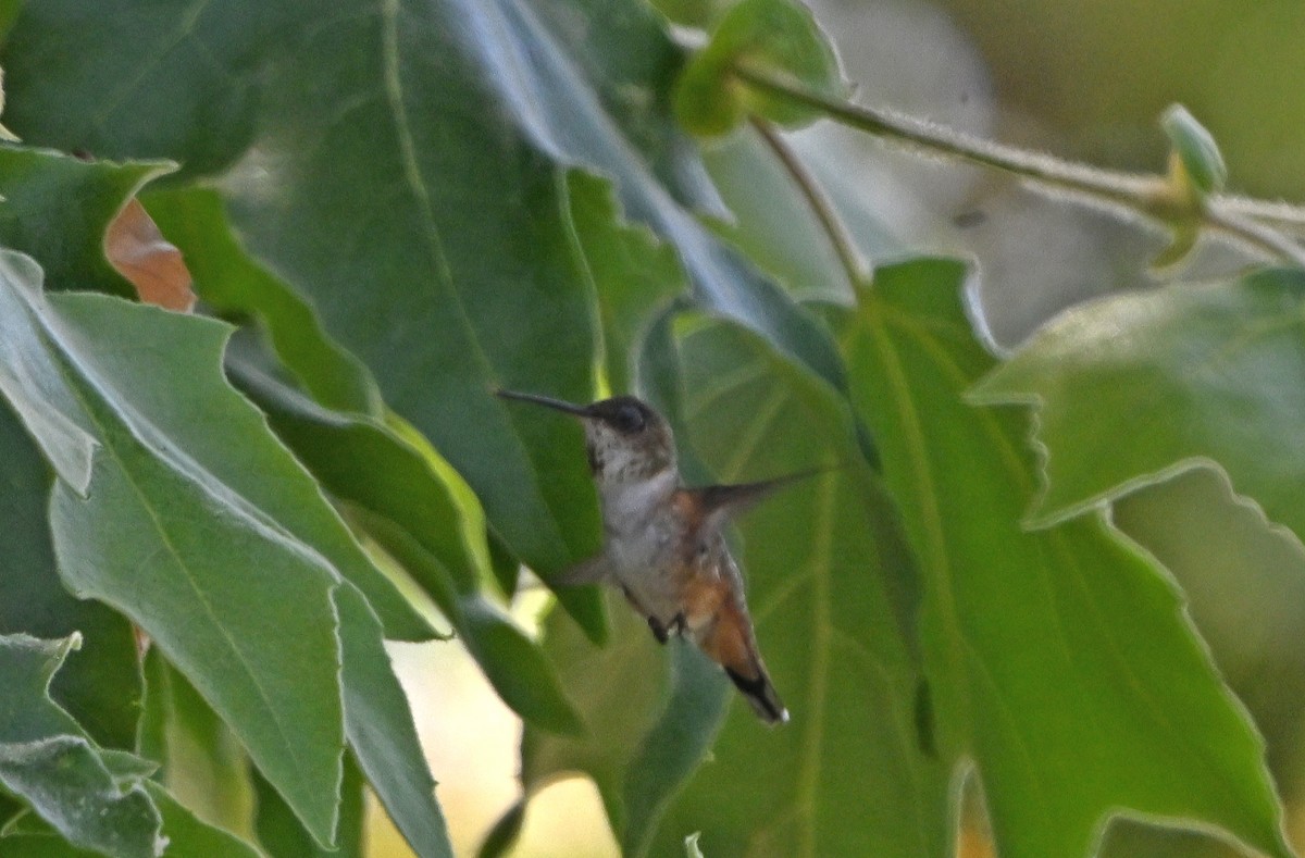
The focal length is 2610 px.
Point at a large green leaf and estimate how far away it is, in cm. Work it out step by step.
Pixel: (413, 535)
Edges: (244, 362), (573, 728)
Span in pixels = sqrt((573 - 244)^2 + (728 - 362)^2) = 492 px
Physical span: about 8.0 cm
Distance = focal length * physical span / span in pixels = 2610 * 8.0 / 492 = 42.4 cm
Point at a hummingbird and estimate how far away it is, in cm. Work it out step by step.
Pixel: (670, 542)
Edges: (592, 406), (774, 721)
Span in pixels = sqrt((774 - 592)^2 + (721 - 406)^2) = 364 px
Physical span: about 6.8 cm
Distance = focal length * physical span / span in pixels = 2610 * 6.8 / 364 = 48.8 cm
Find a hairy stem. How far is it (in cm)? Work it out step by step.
Pixel: (817, 204)
Edges: (755, 117), (864, 281)
Span in pixels = sqrt((864 - 755)^2 + (281 - 117)^2) = 197 px
Physical span: about 3.9 cm
Distance = focal length * physical span / span in pixels = 2610 * 3.9 / 197 = 51.7 cm
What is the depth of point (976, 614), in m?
0.50
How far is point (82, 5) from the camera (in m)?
0.42
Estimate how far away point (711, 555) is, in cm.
50.1
